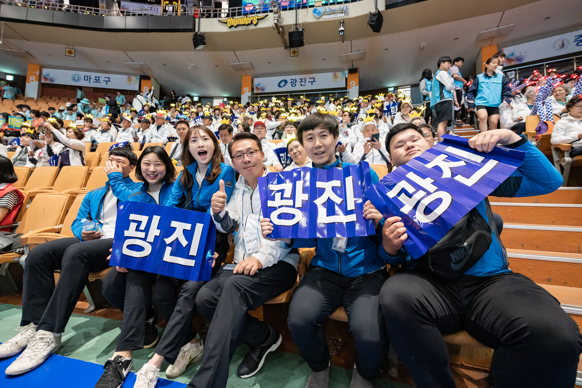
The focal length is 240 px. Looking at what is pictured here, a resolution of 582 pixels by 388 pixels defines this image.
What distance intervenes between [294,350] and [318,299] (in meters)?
0.58

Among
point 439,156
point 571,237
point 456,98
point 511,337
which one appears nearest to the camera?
point 511,337

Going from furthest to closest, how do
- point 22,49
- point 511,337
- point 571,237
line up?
point 22,49, point 571,237, point 511,337

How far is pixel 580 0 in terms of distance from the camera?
7375 mm

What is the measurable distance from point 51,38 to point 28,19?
103 centimetres

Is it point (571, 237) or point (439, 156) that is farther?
point (571, 237)

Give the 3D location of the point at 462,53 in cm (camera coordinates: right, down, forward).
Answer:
(714, -586, 1019)

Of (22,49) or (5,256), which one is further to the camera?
(22,49)

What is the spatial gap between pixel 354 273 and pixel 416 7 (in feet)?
32.5

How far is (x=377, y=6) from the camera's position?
8.18m

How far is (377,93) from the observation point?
46.4ft

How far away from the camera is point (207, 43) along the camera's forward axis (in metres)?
10.2

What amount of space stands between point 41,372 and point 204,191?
1.29 m

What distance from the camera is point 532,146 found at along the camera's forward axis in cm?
101

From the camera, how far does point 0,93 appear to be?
40.7 feet

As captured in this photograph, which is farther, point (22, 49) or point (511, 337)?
point (22, 49)

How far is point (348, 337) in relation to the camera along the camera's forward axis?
4.70 feet

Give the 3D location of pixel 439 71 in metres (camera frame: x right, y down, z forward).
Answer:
(2.36, -1.94, 3.89)

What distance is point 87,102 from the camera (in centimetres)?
1151

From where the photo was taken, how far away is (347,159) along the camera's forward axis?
10.4 ft

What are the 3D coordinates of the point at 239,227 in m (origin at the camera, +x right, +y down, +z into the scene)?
(-0.33, 0.21, 1.54)

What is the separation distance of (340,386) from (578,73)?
36.2ft

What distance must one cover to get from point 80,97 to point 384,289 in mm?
16337
